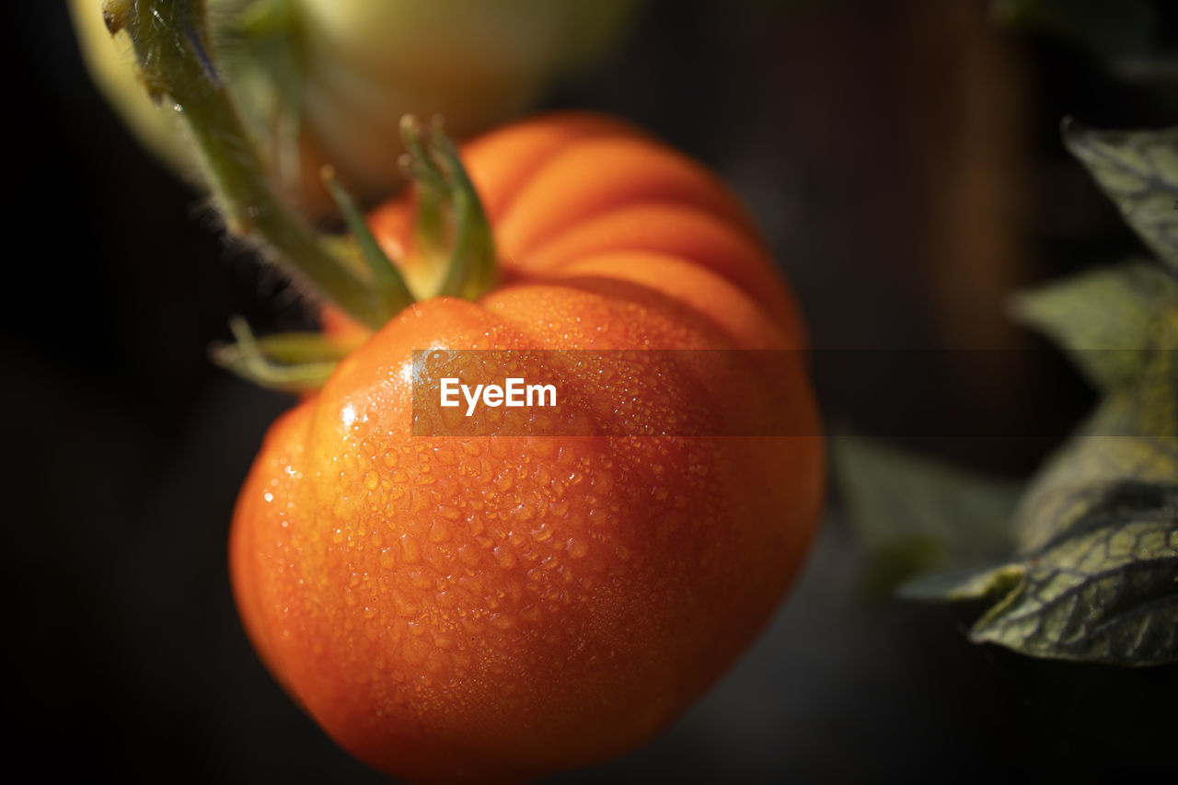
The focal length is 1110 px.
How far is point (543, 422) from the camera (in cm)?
11.3
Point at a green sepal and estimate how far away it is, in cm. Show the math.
Location: (280, 358)
Opposite edges: (209, 352), (346, 355)
Span in the image = √((346 - 209)² + (355 - 352)²) = 137 px
True span ≈ 1.7 cm
Depth = focal length · true span / span in the image = 1110 · 1.7 / 137 = 13.8 cm
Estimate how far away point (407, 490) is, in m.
0.112
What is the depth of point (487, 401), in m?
0.113
